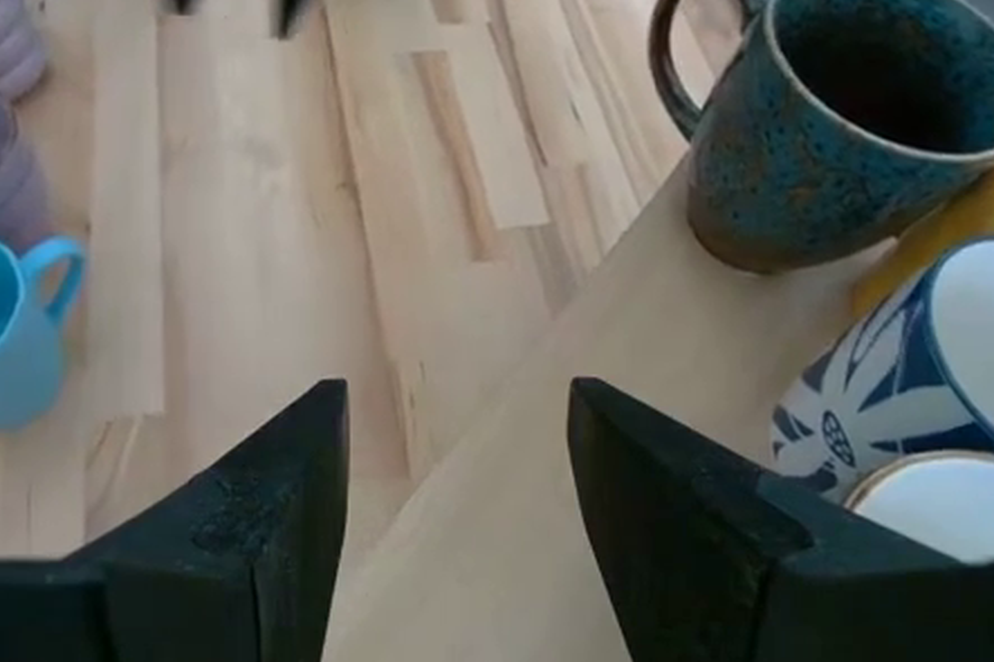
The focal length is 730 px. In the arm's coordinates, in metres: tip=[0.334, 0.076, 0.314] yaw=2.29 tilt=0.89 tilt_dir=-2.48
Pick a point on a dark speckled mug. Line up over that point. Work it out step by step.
Dark speckled mug: at (869, 106)
Going straight down, the gripper lands at: (392, 581)
Error right in the image ~ 0.205 m
Error up in the image ~ 0.189 m
Image right, in the arm's axes = (cos(yaw), sin(yaw)) = (cos(2.29), sin(2.29)) = (-0.659, 0.752)
Image up, in the arm's axes = (-sin(yaw), cos(yaw)) = (-0.752, -0.659)
Move = error right * image right + error up * image up = 0.205 * (-0.659, 0.752) + 0.189 * (-0.752, -0.659) = (-0.277, 0.030) m
Target = tip + move = (0.334, 0.076) + (-0.277, 0.030) = (0.057, 0.106) m
Distance to move = sqrt((-0.277)**2 + 0.030**2) = 0.279 m
Lined up already (within 0.02 m)? 0.279 >= 0.02, so no
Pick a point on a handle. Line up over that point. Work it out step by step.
Handle: at (57, 250)
Going straight down, the gripper lands at: (392, 581)
Error right in the image ~ -0.179 m
Error up in the image ~ 0.170 m
Image right, in the arm's axes = (cos(yaw), sin(yaw)) = (cos(2.29), sin(2.29)) = (-0.659, 0.752)
Image up, in the arm's axes = (-sin(yaw), cos(yaw)) = (-0.752, -0.659)
Move = error right * image right + error up * image up = -0.179 * (-0.659, 0.752) + 0.170 * (-0.752, -0.659) = (-0.010, -0.247) m
Target = tip + move = (0.334, 0.076) + (-0.010, -0.247) = (0.324, -0.171) m
Distance to move = sqrt((-0.010)**2 + (-0.247)**2) = 0.247 m
Lined up already (within 0.02 m)? 0.247 >= 0.02, so no
